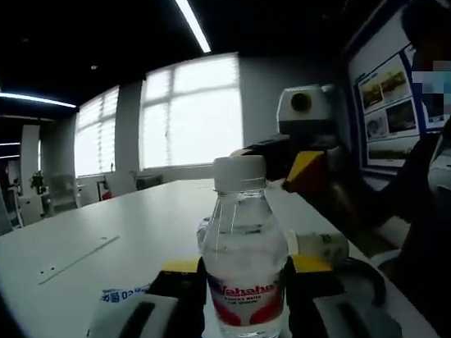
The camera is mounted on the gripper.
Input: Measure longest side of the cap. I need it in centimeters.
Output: 2.7cm.
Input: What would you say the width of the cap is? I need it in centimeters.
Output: 1.7cm.
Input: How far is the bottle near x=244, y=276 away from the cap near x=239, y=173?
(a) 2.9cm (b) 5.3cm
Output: (b) 5.3cm
